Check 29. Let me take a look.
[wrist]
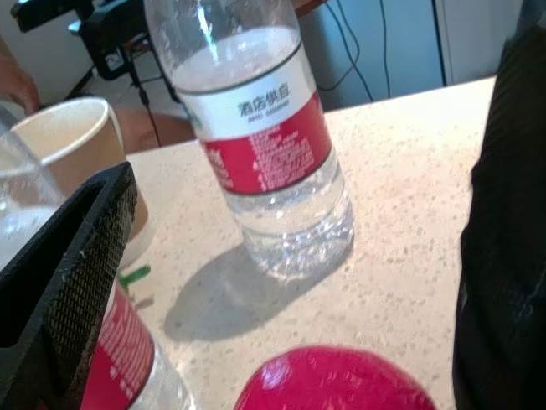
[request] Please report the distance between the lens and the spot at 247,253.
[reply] Around 33 cm
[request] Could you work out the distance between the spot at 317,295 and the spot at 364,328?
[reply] Around 4 cm
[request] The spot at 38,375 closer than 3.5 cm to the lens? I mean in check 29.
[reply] No
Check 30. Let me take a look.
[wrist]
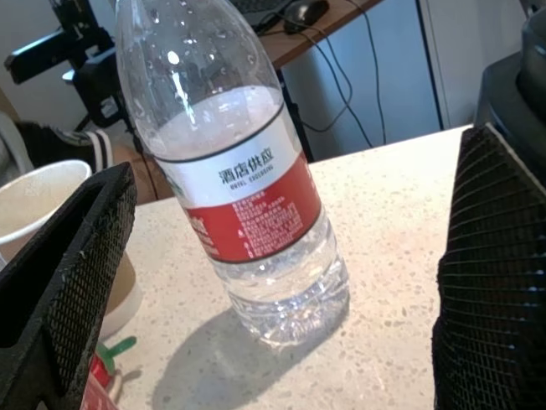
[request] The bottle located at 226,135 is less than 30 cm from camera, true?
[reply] Yes
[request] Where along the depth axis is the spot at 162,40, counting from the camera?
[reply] Around 21 cm
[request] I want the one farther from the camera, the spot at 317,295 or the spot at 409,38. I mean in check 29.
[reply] The spot at 409,38
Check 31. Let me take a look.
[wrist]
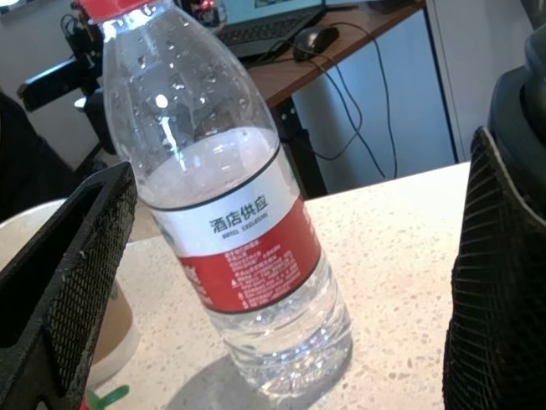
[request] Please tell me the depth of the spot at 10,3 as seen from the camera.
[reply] Around 310 cm
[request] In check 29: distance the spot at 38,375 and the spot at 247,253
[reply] Around 26 cm
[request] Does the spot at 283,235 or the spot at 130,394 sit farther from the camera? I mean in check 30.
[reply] The spot at 130,394
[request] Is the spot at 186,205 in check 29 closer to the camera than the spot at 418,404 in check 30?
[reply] No
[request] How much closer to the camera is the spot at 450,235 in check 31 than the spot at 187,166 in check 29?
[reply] 11 cm
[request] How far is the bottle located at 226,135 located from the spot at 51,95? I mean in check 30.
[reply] Around 308 cm
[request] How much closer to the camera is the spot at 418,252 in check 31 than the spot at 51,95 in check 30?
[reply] 268 cm
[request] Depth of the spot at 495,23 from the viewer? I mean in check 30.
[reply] Around 145 cm
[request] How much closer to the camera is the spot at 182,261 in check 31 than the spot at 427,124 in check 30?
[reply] 143 cm
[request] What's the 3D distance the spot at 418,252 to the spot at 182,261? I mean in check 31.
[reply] Around 16 cm
